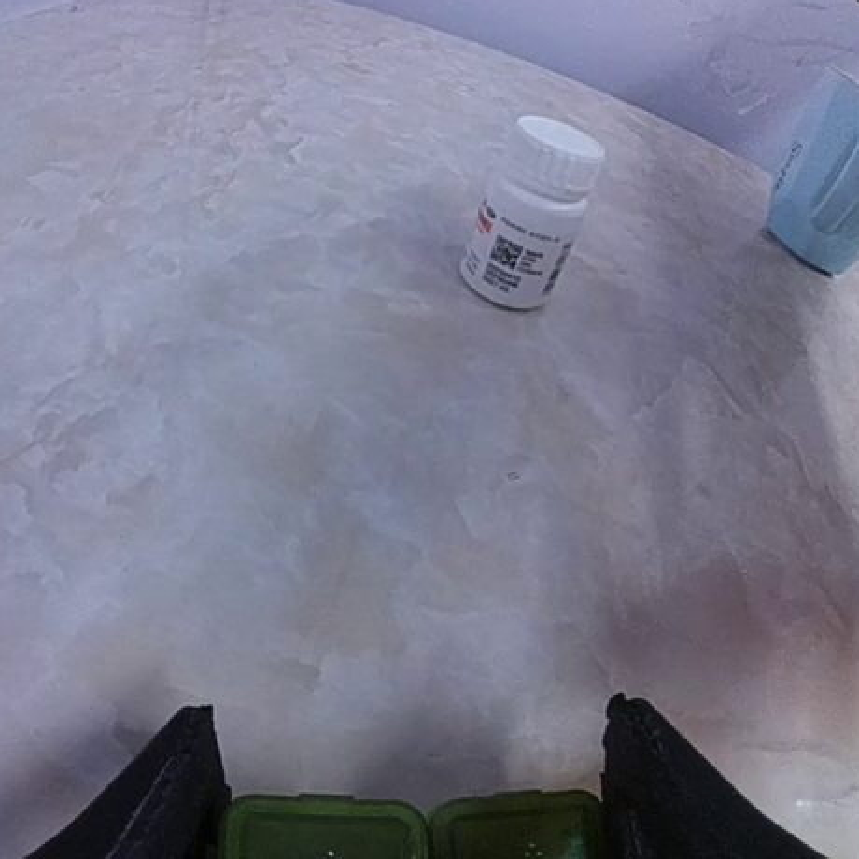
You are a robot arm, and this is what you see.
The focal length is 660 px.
- If a marble started at the pale blue mug and rolled straight toward the left edge of the photo, would it cross the photo's centre line?
- yes
- If the camera pans right, will the pale blue mug drift toward the middle of the frame?
- yes
